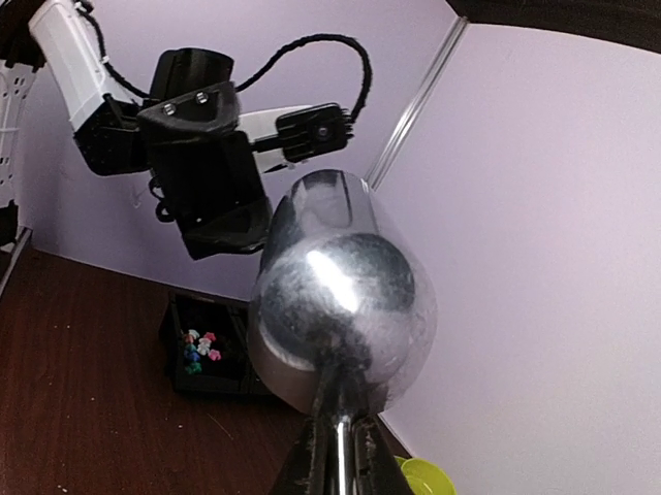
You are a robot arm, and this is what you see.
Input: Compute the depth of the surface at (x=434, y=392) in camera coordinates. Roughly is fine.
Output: 63 centimetres
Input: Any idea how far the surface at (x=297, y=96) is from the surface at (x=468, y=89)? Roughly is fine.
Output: 41 centimetres
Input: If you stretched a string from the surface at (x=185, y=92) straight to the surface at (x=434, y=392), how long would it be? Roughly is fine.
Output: 64 centimetres
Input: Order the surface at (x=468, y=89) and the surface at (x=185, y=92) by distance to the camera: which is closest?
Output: the surface at (x=185, y=92)
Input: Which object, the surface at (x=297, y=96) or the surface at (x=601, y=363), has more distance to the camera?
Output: the surface at (x=297, y=96)
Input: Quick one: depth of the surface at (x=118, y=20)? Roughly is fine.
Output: 45 centimetres
